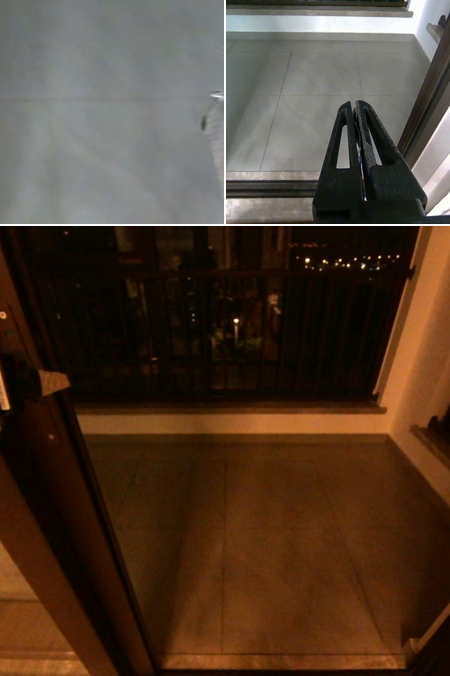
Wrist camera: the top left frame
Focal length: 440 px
Query: For my depth test, please say which of the spot at pixel <9, 123> and the spot at pixel <142, 80> is the farther object.
Result: The spot at pixel <142, 80> sits farther back.
Query: I want the one farther from the camera, the spot at pixel <90, 9> or the spot at pixel <159, 199>.
Result: The spot at pixel <90, 9> is the farther one.
Query: Could you check which is nearer to the camera, the spot at pixel <133, 189> or the spot at pixel <165, 58>?
Result: The spot at pixel <133, 189>, by the look of it.
Query: Depth reading at the spot at pixel <170, 115>?
Result: It's 1.50 m away.
Query: If you measured straight from the spot at pixel <133, 189> to the spot at pixel <159, 199> with a ruler, what would you get?
Result: About 0.08 m, straight-line.
